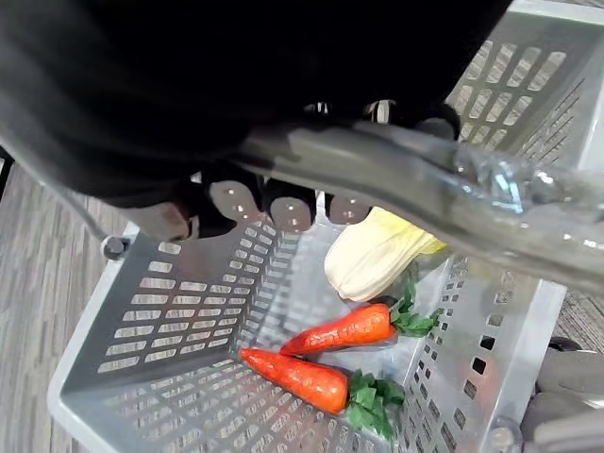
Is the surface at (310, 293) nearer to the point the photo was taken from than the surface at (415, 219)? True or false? false
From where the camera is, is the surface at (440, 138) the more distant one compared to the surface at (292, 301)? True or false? false
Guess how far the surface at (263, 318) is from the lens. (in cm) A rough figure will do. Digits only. 36
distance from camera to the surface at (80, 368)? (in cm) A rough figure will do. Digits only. 20
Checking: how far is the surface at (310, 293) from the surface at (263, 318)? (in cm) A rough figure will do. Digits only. 7
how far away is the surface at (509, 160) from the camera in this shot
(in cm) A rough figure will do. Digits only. 6
